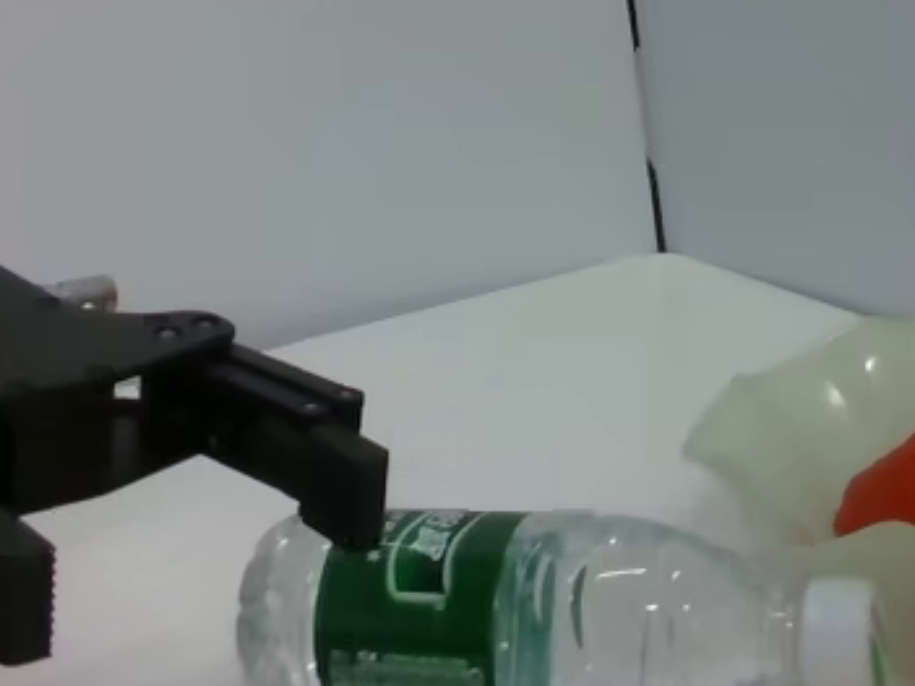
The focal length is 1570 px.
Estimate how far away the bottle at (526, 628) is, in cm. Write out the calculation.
Real size ≈ 17.7 cm
Opposite edges: (238, 628), (879, 628)
Size in pixels = 879 − 238 = 641 px
Depth = focal length × real size / size in pixels = 1570 × 17.7 / 641 = 43.4 cm
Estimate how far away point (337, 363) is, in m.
0.804
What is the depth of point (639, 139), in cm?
93.1
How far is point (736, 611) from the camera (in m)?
0.413
